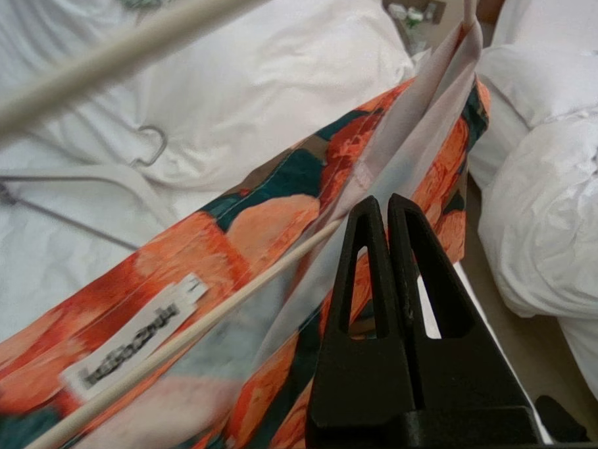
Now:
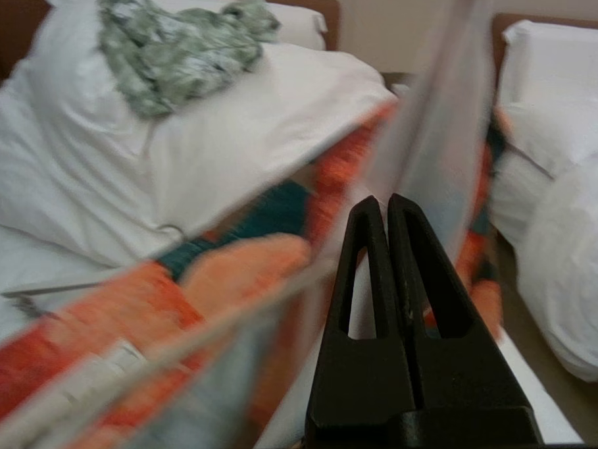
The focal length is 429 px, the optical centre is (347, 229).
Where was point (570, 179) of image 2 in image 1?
[545, 132]
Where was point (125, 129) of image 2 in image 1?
[108, 16]
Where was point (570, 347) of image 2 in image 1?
[514, 286]
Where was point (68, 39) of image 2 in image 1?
out of view
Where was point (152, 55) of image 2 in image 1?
out of view
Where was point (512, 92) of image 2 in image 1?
[507, 33]
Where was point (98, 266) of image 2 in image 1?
[73, 159]
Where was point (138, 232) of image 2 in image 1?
[118, 130]
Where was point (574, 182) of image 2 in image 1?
[549, 135]
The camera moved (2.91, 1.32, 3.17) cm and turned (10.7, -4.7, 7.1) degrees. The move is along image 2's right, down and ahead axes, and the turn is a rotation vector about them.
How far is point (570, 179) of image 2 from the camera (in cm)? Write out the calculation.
Same point in image 1: (545, 132)
Lens distortion: small
With the camera's turn undone = (545, 132) rotated by (-10.7, 4.7, -7.1) degrees = (574, 185)
Parallax in y = 185 - 179 = 6 px, too small to triangulate
Estimated depth ~ 126.3 cm
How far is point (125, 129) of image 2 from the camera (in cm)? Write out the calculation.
Same point in image 1: (108, 16)
Lens distortion: small
With the camera's turn undone = (108, 16) rotated by (-10.7, 4.7, -7.1) degrees = (148, 140)
Parallax in x = 148 - 125 = 23 px
Pixels from centre = 148 - 347 = -199 px
Depth = (focal length * move right - pixels from centre * move ahead) / parallax = (429 * 2.91 - (-199) * 3.17) / 23 = (1248.39 - (-630.83)) / 23 = 1879.22 / 23 = 81.7 cm
